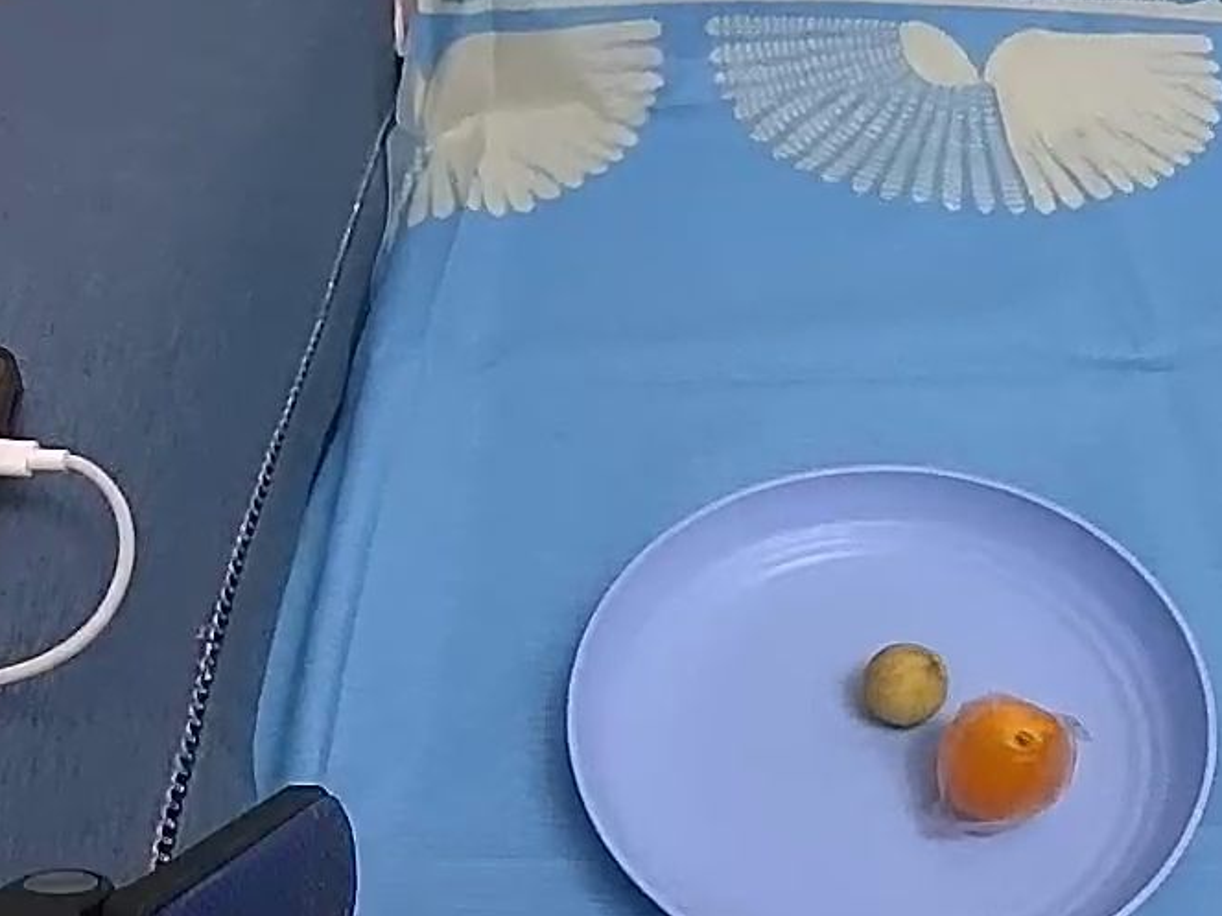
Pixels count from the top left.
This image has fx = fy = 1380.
which is narrower irl: the plate at (782, 822) or the orange fruit at (1009, 756)? -> the orange fruit
Which direction, right or left, gets the orange fruit at (1009, 756) over to the plate at (782, 822)? -> left
